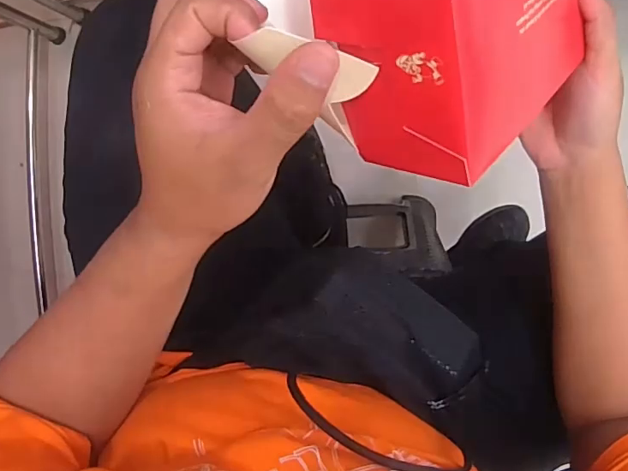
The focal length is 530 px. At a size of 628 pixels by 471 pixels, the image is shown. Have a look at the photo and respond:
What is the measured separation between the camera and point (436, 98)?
192 mm

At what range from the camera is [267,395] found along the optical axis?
34.1 centimetres

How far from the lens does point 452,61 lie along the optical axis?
17.8 cm

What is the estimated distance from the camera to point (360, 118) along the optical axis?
22.9 centimetres

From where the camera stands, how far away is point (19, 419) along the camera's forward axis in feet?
0.916

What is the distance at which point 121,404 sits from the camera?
34.3cm

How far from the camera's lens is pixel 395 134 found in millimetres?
219

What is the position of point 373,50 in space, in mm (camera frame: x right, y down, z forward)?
(24, -72, 198)

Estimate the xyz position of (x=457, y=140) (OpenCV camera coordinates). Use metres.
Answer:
(0.056, -0.036, 0.198)

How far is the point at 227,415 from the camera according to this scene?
0.328 m

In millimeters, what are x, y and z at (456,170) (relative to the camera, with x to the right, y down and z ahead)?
(57, -25, 206)

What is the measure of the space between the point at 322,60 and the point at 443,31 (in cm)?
5.0

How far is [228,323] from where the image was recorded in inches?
16.06
